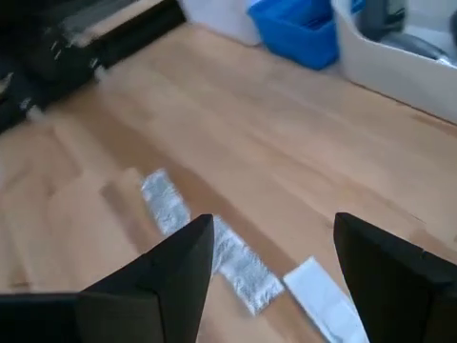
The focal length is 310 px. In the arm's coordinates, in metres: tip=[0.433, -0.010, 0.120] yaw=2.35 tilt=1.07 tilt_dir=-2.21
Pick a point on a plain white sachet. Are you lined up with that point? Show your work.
Plain white sachet: at (329, 308)
Where the gripper would land if lowered straight down: (316, 316)
Offset right in the picture ≈ 0.010 m
Offset up in the picture ≈ 0.004 m
Picture right, in the arm's axes = (cos(yaw), sin(yaw)) = (cos(2.35), sin(2.35)) = (-0.703, 0.711)
Picture up, in the arm's axes = (-sin(yaw), cos(yaw)) = (-0.711, -0.703)
Move = offset right · picture right + offset up · picture up = 0.010 · (-0.703, 0.711) + 0.004 · (-0.711, -0.703) = (-0.010, 0.004) m
New position = tip + move = (0.433, -0.010) + (-0.010, 0.004) = (0.423, -0.006) m
Length of the move = √((-0.010)² + 0.004²) = 0.011 m
Lined up (within 0.02 m)? 0.011 < 0.02, so yes
